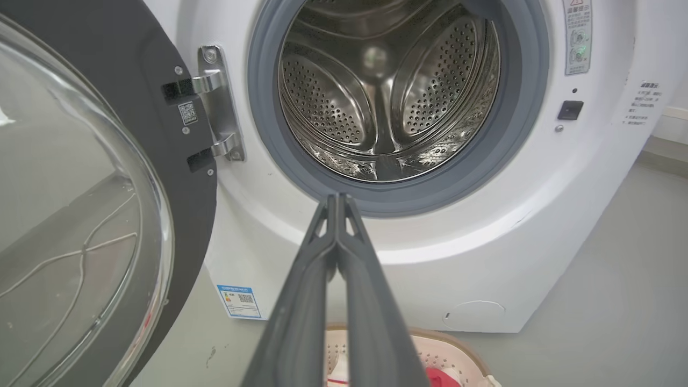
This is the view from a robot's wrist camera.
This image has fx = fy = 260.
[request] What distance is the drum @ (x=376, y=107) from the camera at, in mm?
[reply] 704 mm or so.
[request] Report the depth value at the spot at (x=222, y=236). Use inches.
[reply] The spot at (x=222, y=236) sits about 17.0 in away.
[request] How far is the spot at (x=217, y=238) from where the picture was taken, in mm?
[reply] 436 mm from the camera.
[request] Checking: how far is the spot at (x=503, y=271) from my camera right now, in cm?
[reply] It's roughly 43.2 cm from the lens.
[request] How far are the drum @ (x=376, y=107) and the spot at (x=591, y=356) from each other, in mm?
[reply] roughly 723 mm
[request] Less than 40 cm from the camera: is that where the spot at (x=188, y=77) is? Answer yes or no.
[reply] yes
